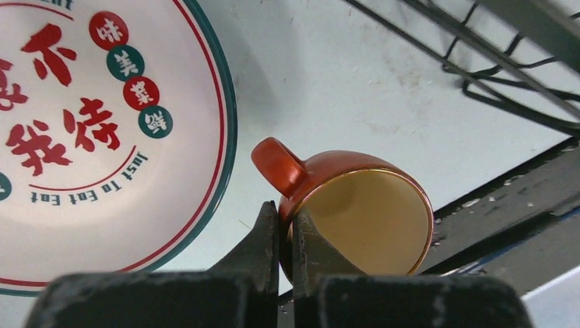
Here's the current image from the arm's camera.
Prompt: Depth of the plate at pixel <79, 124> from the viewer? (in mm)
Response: ~180 mm

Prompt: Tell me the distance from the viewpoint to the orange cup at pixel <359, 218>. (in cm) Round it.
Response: ~16 cm

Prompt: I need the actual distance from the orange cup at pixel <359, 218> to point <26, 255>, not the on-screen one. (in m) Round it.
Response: ~0.19 m

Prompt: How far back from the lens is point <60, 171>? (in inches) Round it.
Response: ~7 in

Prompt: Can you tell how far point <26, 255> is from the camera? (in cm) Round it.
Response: ~19 cm

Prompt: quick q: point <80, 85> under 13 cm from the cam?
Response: no

